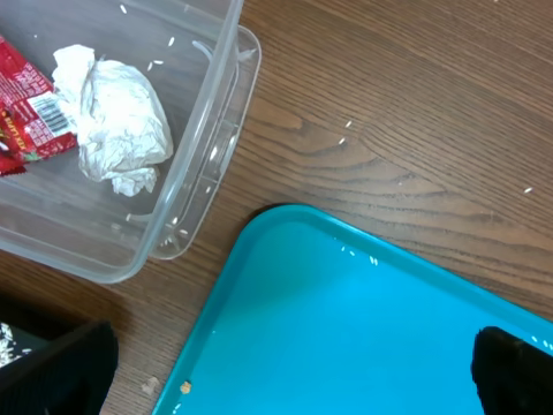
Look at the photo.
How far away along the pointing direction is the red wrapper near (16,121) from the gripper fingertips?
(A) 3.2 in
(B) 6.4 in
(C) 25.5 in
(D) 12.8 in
B
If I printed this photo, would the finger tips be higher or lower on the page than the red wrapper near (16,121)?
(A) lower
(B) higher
A
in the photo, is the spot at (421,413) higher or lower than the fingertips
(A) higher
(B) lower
B
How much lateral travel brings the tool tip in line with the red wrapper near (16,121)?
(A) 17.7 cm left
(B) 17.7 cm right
A
